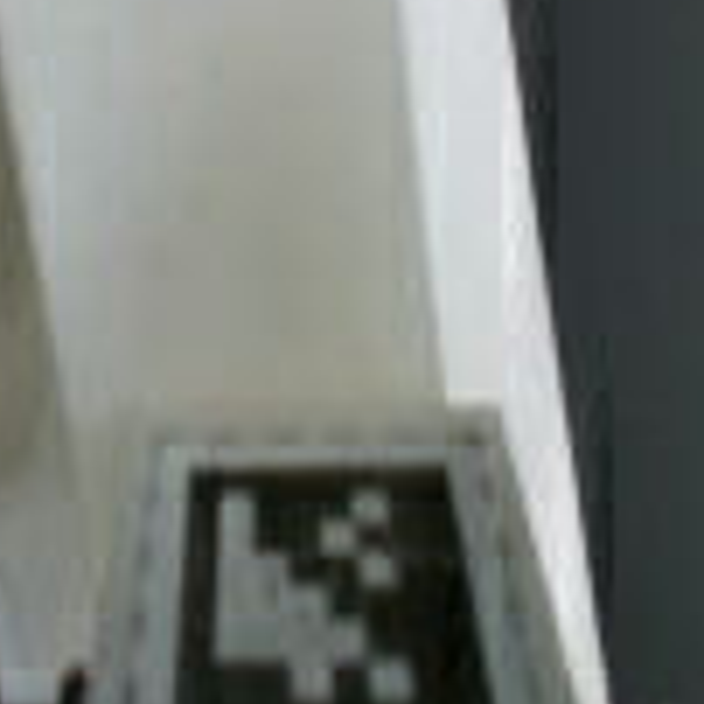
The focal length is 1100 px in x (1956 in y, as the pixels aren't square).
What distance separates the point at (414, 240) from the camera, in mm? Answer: 89 mm.
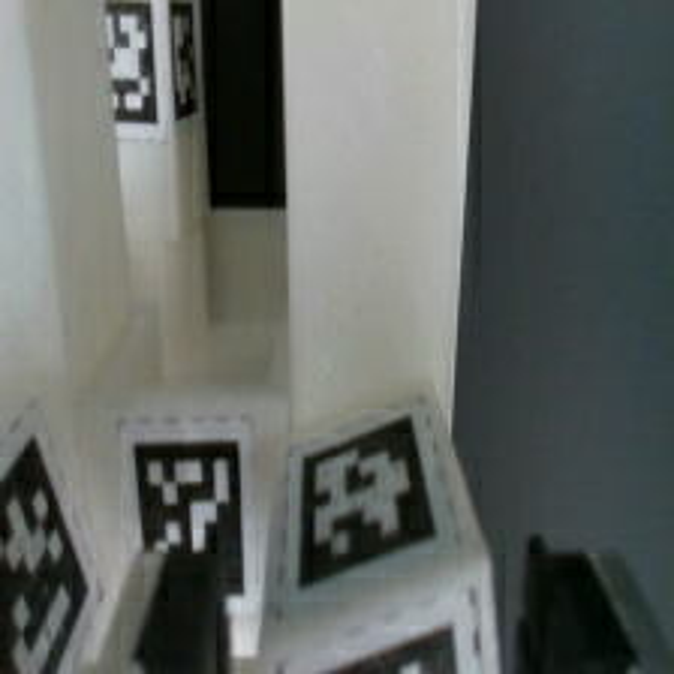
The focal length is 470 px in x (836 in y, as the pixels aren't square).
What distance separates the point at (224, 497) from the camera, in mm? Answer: 95 mm.
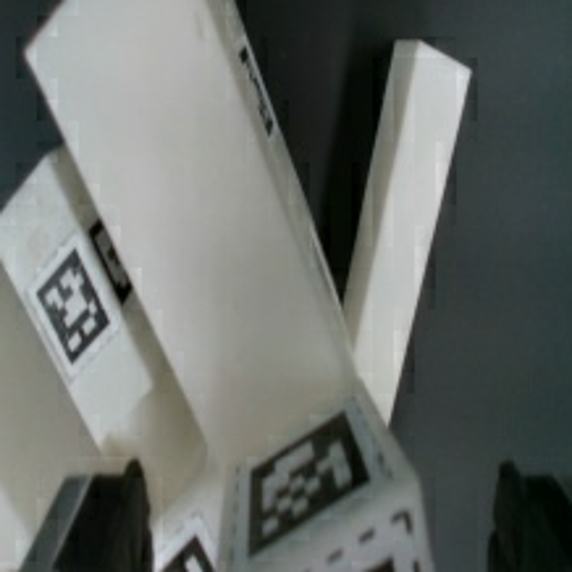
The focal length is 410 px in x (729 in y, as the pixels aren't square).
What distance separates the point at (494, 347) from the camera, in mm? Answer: 199 mm.
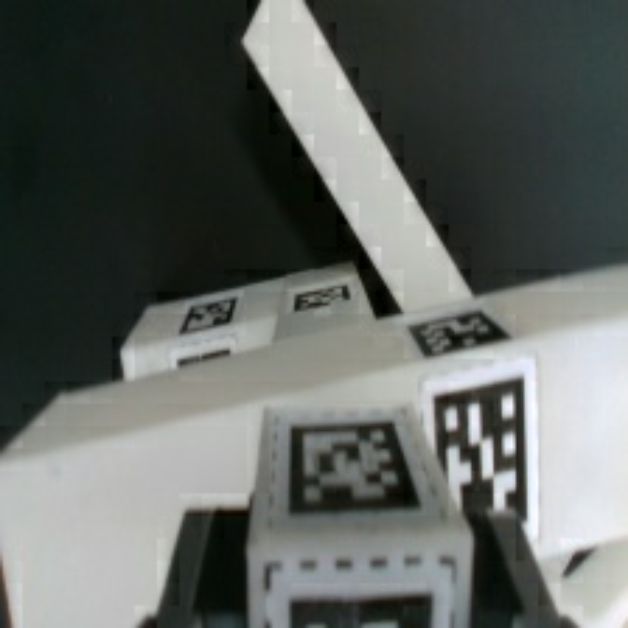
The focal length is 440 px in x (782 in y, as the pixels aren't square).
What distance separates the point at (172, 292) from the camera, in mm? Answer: 195 mm.
